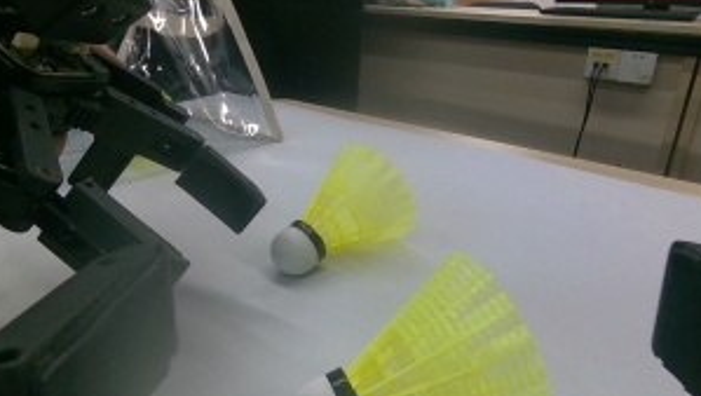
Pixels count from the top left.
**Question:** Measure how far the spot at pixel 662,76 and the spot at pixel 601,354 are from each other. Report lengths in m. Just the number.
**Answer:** 1.316

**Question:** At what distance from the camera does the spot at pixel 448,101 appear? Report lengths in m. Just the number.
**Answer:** 1.670

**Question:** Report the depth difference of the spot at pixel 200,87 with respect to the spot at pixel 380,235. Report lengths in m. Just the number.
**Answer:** 0.177

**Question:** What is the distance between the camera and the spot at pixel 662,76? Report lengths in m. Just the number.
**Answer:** 1.278

